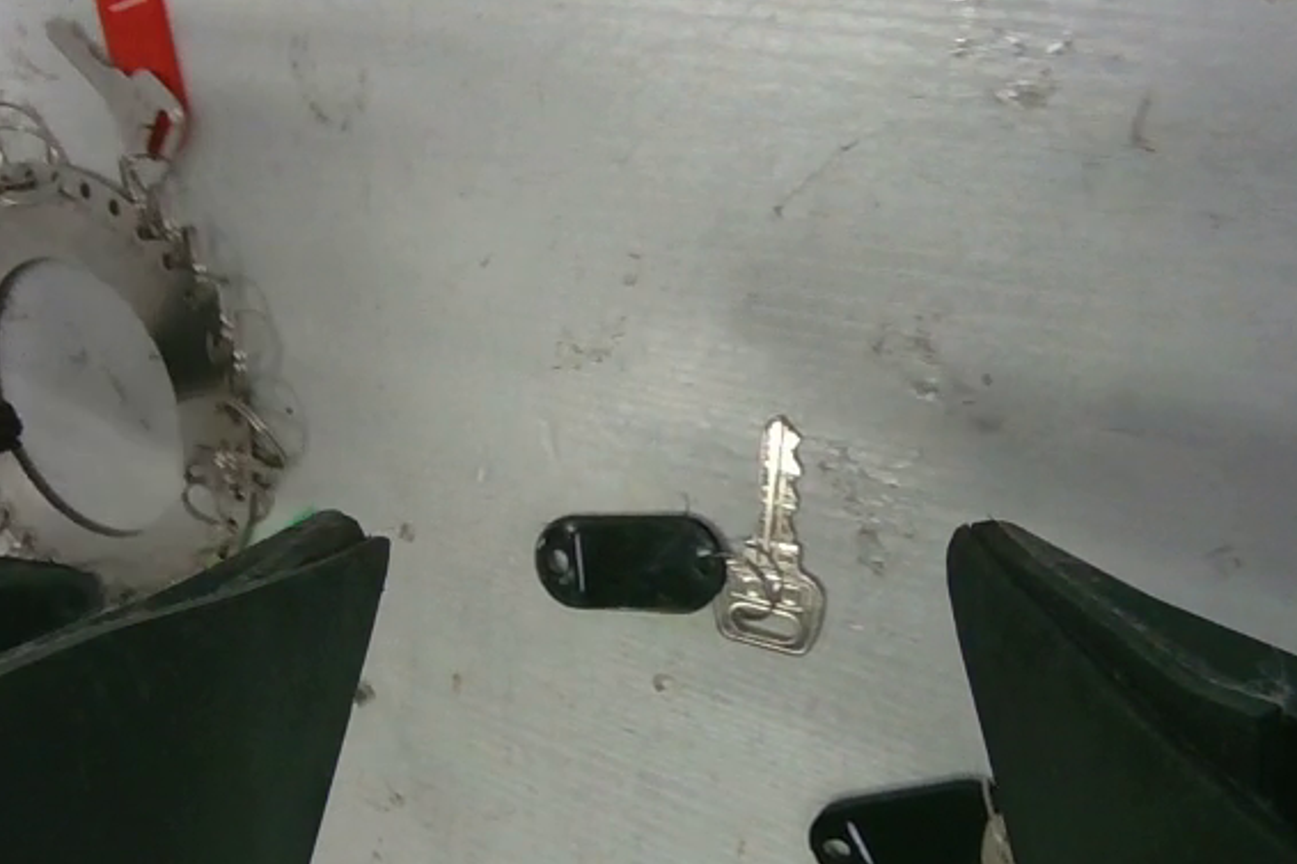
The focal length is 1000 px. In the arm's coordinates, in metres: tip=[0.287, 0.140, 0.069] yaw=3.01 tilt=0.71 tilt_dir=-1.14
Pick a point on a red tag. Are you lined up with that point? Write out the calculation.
Red tag: at (131, 3)
Where the gripper would land if it went straight down: (795, 417)
Error right in the image ~ -0.179 m
Error up in the image ~ 0.087 m
Image right, in the arm's axes = (cos(yaw), sin(yaw)) = (cos(3.01), sin(3.01)) = (-0.991, 0.131)
Image up, in the arm's axes = (-sin(yaw), cos(yaw)) = (-0.131, -0.991)
Move = error right * image right + error up * image up = -0.179 * (-0.991, 0.131) + 0.087 * (-0.131, -0.991) = (0.166, -0.110) m
Goal = tip + move = (0.287, 0.140) + (0.166, -0.110) = (0.453, 0.030) m
Distance to move = sqrt(0.166**2 + (-0.110)**2) = 0.199 m
Lined up (within 0.02 m)? 0.199 >= 0.02, so no
